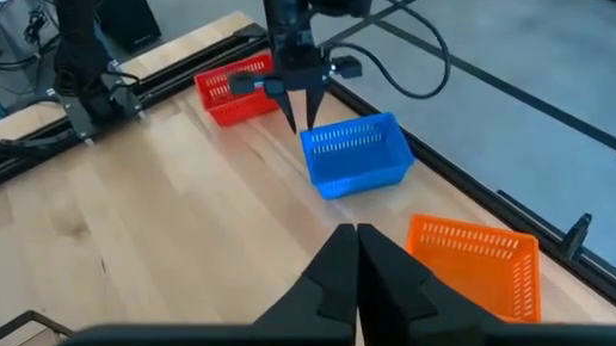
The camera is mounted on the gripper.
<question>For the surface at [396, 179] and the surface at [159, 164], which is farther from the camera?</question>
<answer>the surface at [159, 164]</answer>
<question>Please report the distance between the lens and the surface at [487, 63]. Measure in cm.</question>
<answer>194.2 centimeters</answer>
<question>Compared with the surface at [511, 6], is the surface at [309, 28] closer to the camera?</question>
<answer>yes</answer>
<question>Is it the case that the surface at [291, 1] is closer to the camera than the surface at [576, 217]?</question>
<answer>yes</answer>
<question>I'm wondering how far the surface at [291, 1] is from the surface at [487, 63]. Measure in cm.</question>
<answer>178.3 centimeters</answer>
